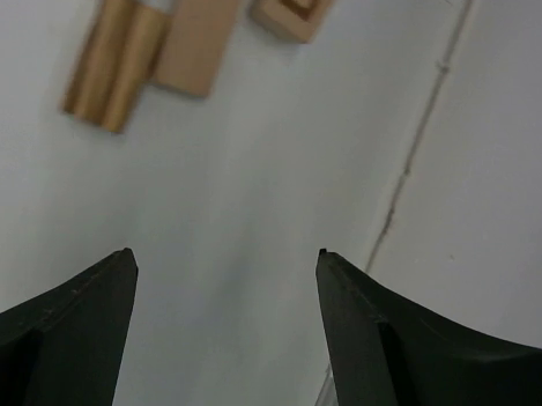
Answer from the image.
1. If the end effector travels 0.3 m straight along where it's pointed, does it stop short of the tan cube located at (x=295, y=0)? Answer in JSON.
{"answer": false}
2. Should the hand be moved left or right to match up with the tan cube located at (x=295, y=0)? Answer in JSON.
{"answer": "right"}
